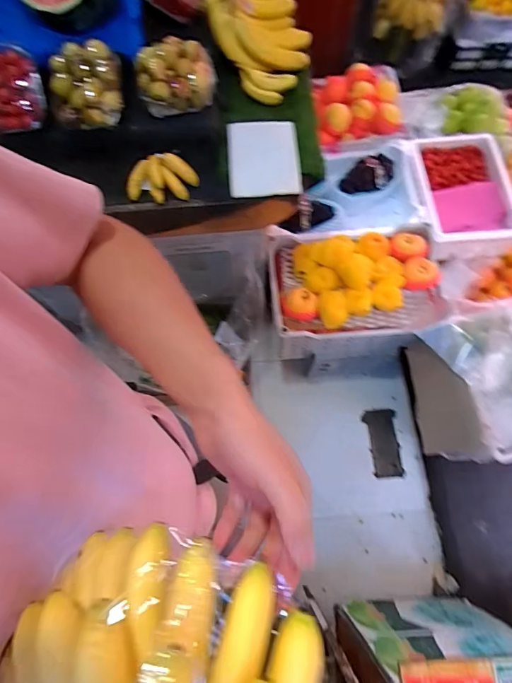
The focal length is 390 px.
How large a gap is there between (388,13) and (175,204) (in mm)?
1610

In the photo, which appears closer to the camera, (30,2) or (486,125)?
(30,2)

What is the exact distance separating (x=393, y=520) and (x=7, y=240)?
1464 mm

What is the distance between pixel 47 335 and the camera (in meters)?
0.301

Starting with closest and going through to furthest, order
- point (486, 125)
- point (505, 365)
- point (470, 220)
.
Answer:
point (505, 365) → point (470, 220) → point (486, 125)

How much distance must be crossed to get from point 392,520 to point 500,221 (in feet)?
3.541

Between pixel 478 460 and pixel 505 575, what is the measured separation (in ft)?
1.169

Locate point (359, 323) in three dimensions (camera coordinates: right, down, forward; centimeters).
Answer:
(30.7, -5.3, 116.1)

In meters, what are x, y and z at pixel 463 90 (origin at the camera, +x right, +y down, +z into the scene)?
(0.816, -0.989, 1.539)

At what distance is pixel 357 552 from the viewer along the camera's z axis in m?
1.313

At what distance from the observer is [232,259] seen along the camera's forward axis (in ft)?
3.909

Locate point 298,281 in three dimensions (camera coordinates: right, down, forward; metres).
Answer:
(0.131, -0.186, 1.203)

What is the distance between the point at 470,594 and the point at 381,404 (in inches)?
25.85

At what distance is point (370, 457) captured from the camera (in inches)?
57.05

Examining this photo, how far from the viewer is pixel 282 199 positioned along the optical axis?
83.0 centimetres

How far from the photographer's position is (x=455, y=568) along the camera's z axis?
1.300m

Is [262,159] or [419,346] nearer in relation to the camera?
[262,159]

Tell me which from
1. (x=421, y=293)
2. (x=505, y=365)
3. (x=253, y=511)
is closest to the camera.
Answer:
(x=253, y=511)

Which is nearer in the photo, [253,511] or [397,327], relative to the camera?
[253,511]

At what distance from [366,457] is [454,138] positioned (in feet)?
3.808

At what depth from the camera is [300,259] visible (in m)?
1.192

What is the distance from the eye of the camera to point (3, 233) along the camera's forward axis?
27.3 cm

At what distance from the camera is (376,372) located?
1.545 metres
